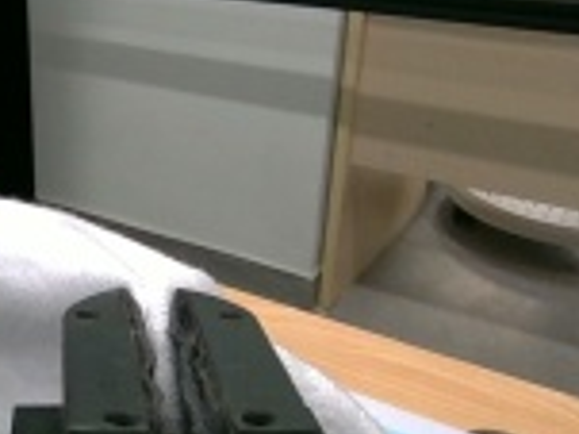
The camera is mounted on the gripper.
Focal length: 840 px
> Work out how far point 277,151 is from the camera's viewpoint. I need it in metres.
1.663 m.
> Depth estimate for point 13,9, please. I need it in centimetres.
149.5 cm.
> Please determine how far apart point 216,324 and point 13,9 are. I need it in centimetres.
153.3 cm.
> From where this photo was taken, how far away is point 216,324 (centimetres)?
9.7 cm.
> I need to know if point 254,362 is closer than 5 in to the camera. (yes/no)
Yes.
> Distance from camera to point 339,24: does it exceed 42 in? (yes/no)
Yes.
